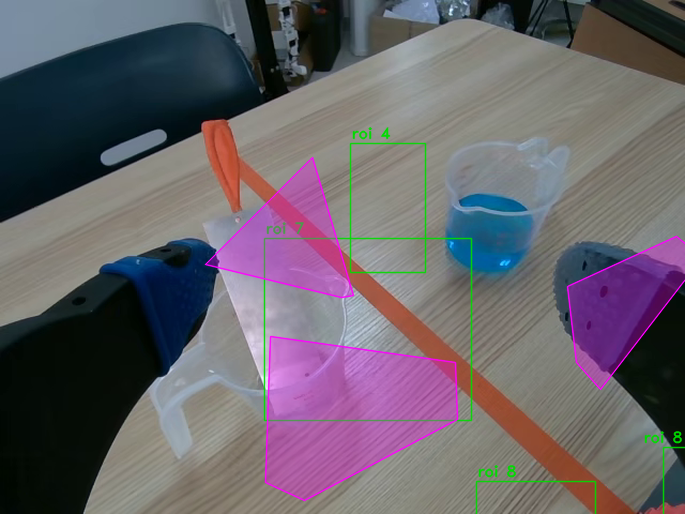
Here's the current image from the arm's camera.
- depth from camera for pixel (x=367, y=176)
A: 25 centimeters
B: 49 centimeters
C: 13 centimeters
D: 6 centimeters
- B
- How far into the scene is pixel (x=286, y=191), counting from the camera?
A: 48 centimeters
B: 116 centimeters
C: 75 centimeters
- A
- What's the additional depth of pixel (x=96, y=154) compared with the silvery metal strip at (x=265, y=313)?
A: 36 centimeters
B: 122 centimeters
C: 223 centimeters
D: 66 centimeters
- A
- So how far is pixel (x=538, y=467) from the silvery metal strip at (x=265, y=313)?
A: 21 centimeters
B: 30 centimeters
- A
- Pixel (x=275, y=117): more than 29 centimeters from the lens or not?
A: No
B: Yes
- B
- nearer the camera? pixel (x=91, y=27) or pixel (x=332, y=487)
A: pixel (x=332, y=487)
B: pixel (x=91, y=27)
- A
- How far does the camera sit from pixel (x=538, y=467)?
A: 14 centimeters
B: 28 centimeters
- B
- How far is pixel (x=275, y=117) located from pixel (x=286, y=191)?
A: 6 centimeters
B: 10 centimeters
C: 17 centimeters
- C
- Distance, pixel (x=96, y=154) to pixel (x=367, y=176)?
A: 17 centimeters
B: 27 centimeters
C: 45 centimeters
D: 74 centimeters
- C
